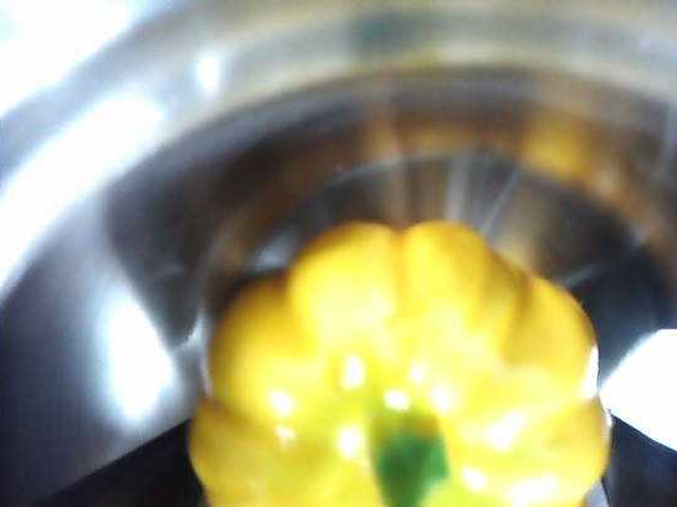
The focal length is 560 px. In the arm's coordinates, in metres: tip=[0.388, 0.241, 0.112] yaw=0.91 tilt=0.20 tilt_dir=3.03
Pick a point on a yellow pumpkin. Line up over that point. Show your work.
Yellow pumpkin: pixel (405, 373)
Spot straight below the gripper: (406, 431)
Gap right in the image ≈ 0.002 m
Gap up in the image ≈ 0.025 m
Image right, in the arm's axes = (cos(yaw), sin(yaw)) = (cos(0.91), sin(0.91)) = (0.614, 0.790)
Image up, in the arm's axes = (-sin(yaw), cos(yaw)) = (-0.790, 0.614)
Move = gap right × image right + gap up × image up = 0.002 × (0.614, 0.790) + 0.025 × (-0.790, 0.614) = (-0.019, 0.017) m
New position = tip + move = (0.388, 0.241) + (-0.019, 0.017) = (0.369, 0.258) m
Length of the move = √((-0.019)² + 0.017²) = 0.025 m
Lined up already (within 0.02 m)? 0.025 ≥ 0.02, so no
